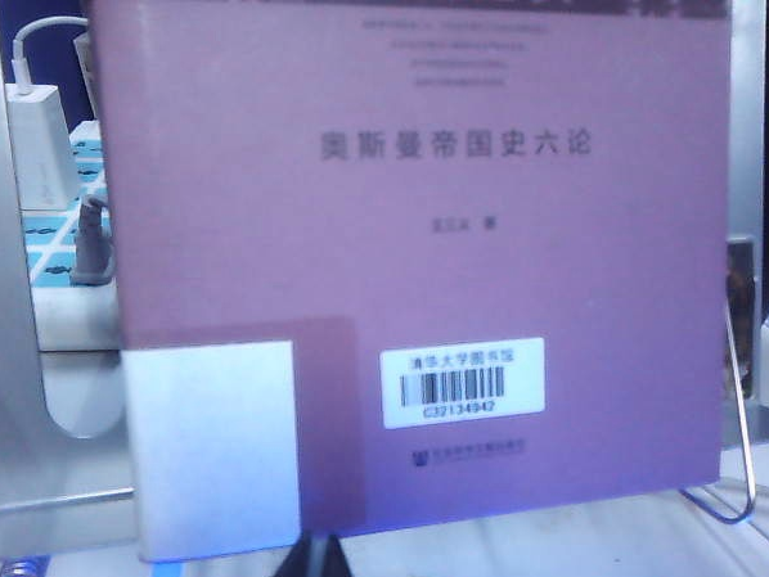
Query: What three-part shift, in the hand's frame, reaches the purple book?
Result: That's 1.5 cm right, 3.0 cm up and 4.7 cm forward.
